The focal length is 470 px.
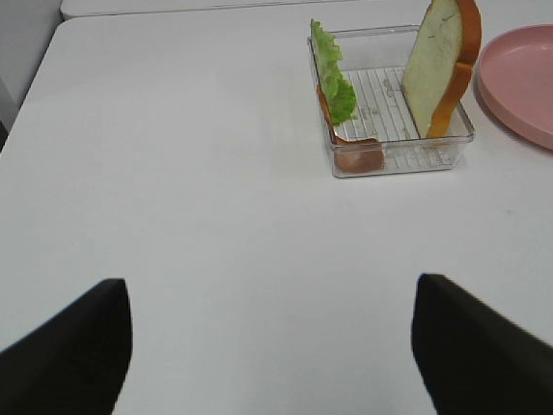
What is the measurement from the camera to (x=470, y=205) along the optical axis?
450mm

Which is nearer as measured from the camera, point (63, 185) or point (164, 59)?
point (63, 185)

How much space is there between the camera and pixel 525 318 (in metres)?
0.380

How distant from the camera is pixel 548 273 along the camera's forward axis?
1.324ft

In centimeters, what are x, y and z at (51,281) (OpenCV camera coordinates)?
(-19.1, 6.2, 40.8)

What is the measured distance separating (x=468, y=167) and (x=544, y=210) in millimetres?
77

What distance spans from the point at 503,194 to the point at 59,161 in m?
0.444

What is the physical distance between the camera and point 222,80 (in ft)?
1.881

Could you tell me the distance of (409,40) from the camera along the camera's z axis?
55.7 cm

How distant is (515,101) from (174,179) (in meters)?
0.381

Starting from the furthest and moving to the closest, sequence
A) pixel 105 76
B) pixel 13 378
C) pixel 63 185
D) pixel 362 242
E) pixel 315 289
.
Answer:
1. pixel 105 76
2. pixel 63 185
3. pixel 362 242
4. pixel 315 289
5. pixel 13 378

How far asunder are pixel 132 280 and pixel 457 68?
337 millimetres

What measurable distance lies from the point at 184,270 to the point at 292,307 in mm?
98

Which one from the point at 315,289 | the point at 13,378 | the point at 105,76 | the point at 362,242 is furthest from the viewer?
the point at 105,76

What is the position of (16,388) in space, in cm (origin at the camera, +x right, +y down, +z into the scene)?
(-3.9, 2.7, 7.2)

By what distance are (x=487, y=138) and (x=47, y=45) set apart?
0.581 m

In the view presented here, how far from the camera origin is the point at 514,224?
1.425 feet

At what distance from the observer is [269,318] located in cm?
38.3

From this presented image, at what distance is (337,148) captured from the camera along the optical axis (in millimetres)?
442

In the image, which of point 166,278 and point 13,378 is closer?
point 13,378

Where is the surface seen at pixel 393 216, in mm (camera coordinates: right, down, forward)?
(108, 8, 443)

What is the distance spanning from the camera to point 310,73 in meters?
0.577

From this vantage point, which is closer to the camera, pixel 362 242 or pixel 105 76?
pixel 362 242
